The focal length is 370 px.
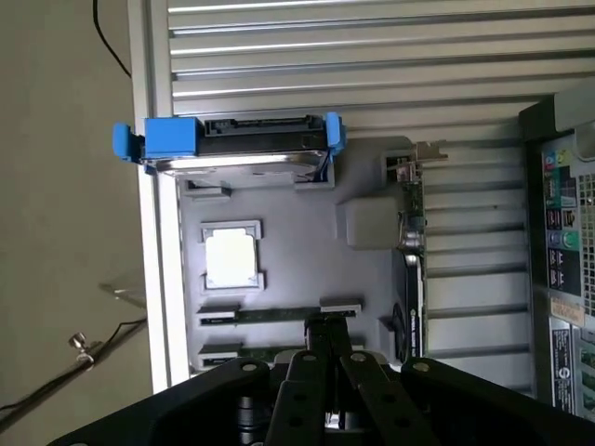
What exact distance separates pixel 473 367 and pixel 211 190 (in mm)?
292

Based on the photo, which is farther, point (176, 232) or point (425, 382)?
point (176, 232)

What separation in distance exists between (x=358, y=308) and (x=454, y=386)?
0.744 ft

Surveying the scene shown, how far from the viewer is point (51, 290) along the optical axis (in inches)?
47.80

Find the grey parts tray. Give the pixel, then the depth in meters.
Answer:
[297,209], 0.336 meters

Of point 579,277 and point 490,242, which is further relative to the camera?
point 490,242

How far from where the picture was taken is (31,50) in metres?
1.212

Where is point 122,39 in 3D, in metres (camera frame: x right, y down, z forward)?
(-0.580, -0.625, 1.204)

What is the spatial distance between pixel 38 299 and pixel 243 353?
121.3 centimetres

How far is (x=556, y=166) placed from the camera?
30.9 centimetres

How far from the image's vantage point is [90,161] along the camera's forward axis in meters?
1.210

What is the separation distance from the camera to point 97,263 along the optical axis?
47.62 inches

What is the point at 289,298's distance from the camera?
33.7 centimetres

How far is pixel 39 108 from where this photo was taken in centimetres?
121.3

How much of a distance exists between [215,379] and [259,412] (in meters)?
0.016

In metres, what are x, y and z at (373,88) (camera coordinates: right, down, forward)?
(0.072, -0.130, 0.341)

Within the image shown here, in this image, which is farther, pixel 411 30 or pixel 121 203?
pixel 121 203

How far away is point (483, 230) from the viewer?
1.125 feet
